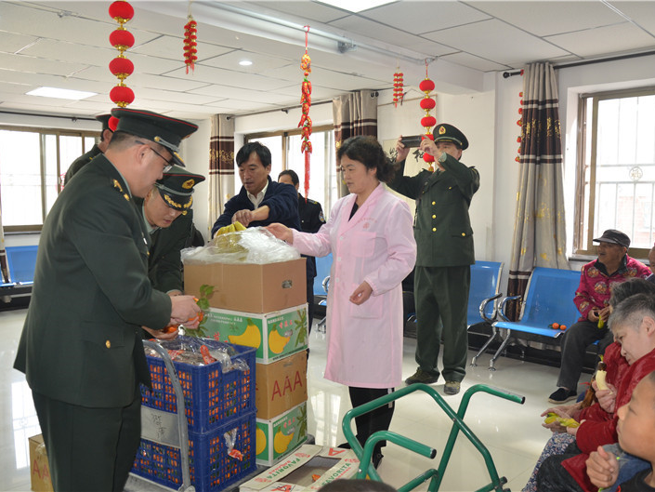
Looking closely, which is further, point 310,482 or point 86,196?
point 310,482

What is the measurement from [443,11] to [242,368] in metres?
2.67

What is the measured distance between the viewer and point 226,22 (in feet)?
11.9

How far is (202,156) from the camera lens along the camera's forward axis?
919 centimetres

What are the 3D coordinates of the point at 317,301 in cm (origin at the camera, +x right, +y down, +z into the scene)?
(-12, 64, 629)

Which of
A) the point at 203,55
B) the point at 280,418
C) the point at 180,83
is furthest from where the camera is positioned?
the point at 180,83

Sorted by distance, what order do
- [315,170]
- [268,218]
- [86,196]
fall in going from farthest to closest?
1. [315,170]
2. [268,218]
3. [86,196]

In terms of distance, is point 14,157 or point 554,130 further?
point 14,157

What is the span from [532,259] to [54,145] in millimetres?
7309

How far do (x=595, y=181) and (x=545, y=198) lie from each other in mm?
607

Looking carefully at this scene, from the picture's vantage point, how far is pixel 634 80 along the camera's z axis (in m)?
4.68

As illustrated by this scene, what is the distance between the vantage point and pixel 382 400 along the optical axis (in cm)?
194

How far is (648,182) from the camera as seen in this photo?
496 cm

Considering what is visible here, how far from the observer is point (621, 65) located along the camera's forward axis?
4.74m

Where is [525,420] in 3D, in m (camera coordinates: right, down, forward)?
(1.26, 1.12, 3.50)

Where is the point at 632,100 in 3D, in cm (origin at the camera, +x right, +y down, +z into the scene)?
(280, -133, 502)

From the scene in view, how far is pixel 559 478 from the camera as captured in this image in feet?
6.14

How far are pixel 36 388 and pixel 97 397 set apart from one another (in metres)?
0.20

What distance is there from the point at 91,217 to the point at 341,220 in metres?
1.44

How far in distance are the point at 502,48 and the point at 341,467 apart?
12.2 ft

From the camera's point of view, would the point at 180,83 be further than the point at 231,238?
Yes

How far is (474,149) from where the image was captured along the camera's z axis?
18.5 feet

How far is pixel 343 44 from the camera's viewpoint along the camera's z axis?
425 centimetres
